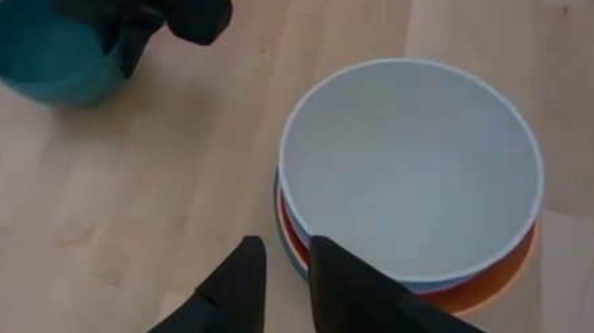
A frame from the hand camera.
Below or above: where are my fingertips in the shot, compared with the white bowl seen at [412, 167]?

Below

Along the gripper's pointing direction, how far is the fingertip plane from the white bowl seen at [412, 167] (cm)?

About 16.5 cm

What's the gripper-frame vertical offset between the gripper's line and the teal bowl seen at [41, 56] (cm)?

Up: 2.6 cm

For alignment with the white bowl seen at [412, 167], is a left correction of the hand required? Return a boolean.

False

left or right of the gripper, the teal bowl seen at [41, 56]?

Left

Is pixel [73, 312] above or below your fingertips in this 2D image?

Below

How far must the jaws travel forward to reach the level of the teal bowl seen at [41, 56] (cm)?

About 37.2 cm

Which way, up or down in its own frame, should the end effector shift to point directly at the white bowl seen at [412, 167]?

Down

